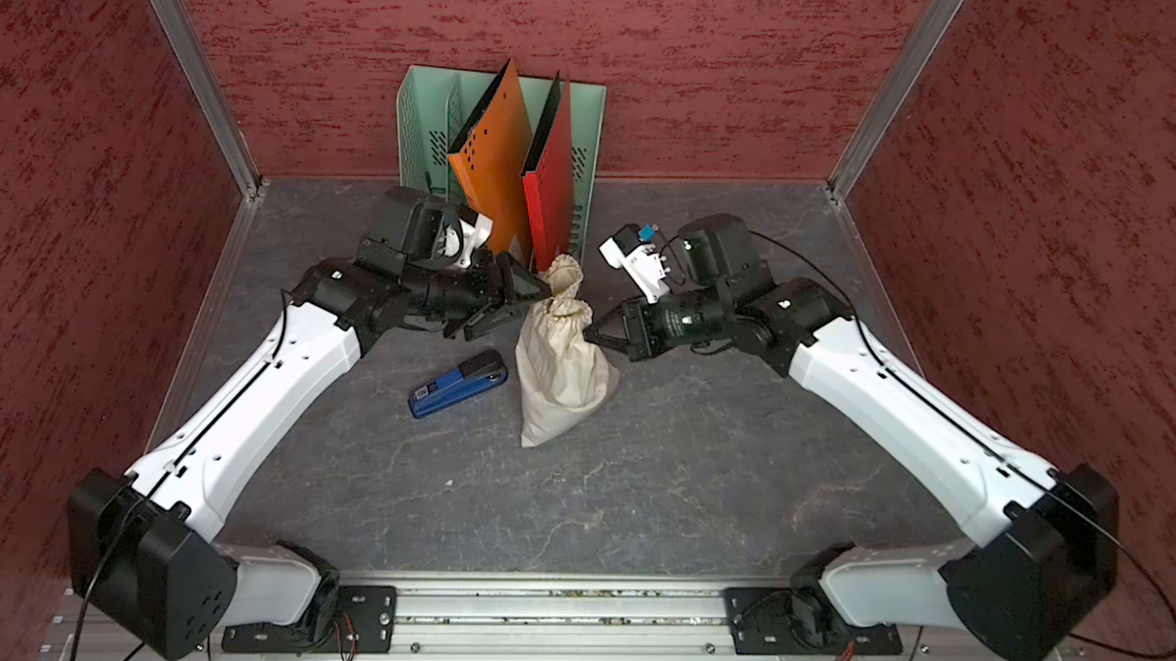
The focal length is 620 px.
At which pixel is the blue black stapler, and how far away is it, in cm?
(485, 371), 94.0 cm
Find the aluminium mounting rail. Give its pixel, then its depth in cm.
(426, 619), 77.0 cm
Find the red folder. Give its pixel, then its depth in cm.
(547, 176), 84.1 cm
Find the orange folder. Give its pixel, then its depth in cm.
(494, 151), 93.3 cm
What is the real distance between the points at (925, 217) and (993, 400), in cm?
30.8
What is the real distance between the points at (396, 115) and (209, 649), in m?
0.75
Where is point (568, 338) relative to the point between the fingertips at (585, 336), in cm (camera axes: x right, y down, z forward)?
-2.0, 0.1, -1.0
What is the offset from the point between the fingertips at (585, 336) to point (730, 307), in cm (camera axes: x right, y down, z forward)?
12.2, -5.2, -15.4
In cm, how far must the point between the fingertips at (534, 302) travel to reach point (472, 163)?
23.9
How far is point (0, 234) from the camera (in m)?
0.67
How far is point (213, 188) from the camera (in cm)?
113.9
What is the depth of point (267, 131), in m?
1.18
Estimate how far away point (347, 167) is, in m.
1.26
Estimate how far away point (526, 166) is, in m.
0.82
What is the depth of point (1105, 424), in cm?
71.3
